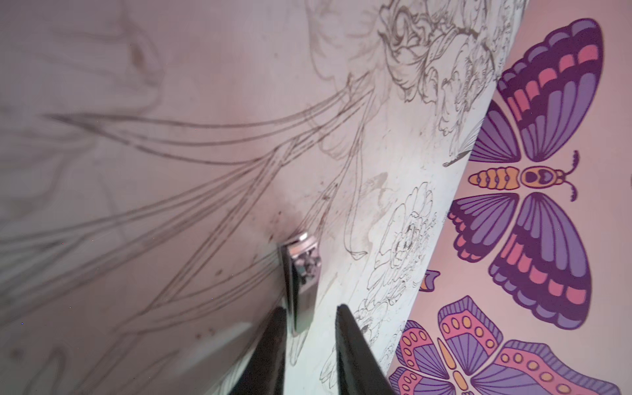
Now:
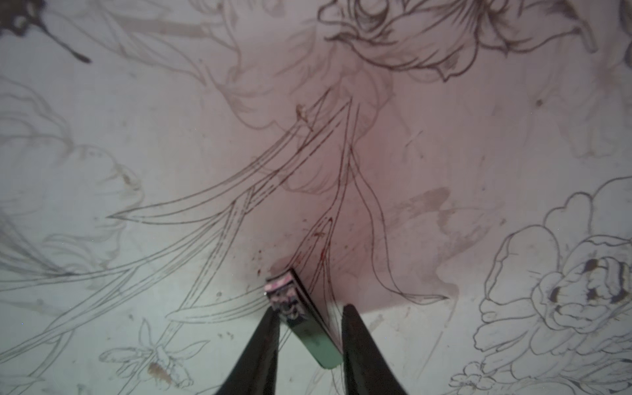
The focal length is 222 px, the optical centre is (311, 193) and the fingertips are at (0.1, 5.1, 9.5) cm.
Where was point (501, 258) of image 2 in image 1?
[390, 223]
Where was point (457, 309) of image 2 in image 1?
[368, 261]
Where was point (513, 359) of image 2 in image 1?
[376, 292]
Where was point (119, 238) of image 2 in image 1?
[63, 170]
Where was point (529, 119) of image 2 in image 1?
[416, 141]
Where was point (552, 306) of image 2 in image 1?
[395, 253]
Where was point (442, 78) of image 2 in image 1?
[404, 99]
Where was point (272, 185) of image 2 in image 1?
[312, 140]
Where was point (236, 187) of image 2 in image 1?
[283, 132]
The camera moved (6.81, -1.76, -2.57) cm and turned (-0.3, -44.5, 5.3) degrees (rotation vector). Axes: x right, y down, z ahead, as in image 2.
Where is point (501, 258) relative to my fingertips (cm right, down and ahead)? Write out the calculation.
Same point in image 1: (390, 223)
Lens distortion: small
With the camera's turn undone = (390, 223) rotated by (0.3, 44.5, -5.3) degrees = (776, 225)
Shift in x = 776 - 501 = 275 px
Pixels from centre = 776 - 311 = 465 px
Depth = (focal length * move right - pixels from centre * move ahead) / shift = (222 * 6.81 - 465 * (-2.57)) / 275 = (1511.82 - (-1195.05)) / 275 = 2706.87 / 275 = 9.8 cm
Right of the camera ≈ 8.5 cm
Down from the camera ≈ 2.7 cm
From the fingertips = (right, down, depth) - fingertips = (8.5, 2.7, 9.8) - (0.1, 5.1, 9.5) = (8.4, -2.4, 0.3) cm
Between the fingers? no
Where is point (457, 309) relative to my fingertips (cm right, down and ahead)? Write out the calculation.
Same point in image 1: (368, 261)
Lens distortion: small
With the camera's turn undone = (368, 261) rotated by (0.3, 44.5, -5.3) degrees = (695, 297)
Shift in x = 695 - 457 = 238 px
Pixels from centre = 695 - 311 = 384 px
Depth = (focal length * move right - pixels from centre * move ahead) / shift = (222 * 6.81 - 384 * (-2.57)) / 238 = (1511.82 - (-986.88)) / 238 = 2498.7 / 238 = 10.5 cm
Right of the camera ≈ 6.9 cm
Down from the camera ≈ 5.2 cm
From the fingertips = (right, down, depth) - fingertips = (6.9, 5.2, 10.5) - (0.1, 5.1, 9.5) = (6.8, 0.1, 1.0) cm
Between the fingers? no
